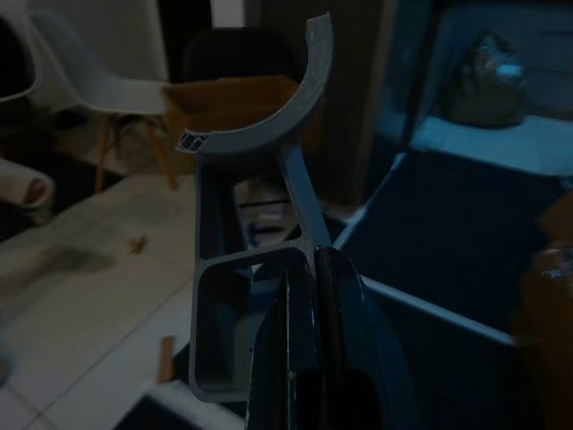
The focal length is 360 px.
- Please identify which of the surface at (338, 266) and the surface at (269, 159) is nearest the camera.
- The nearer one is the surface at (338, 266).
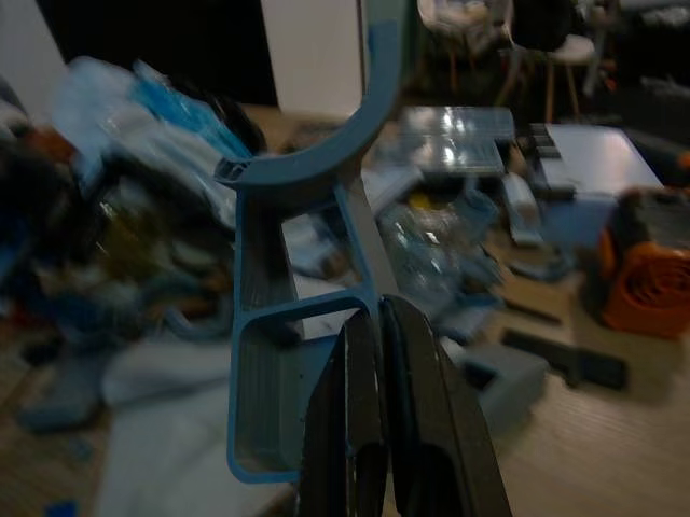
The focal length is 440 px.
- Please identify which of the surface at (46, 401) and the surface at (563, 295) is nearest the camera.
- The nearer one is the surface at (46, 401).
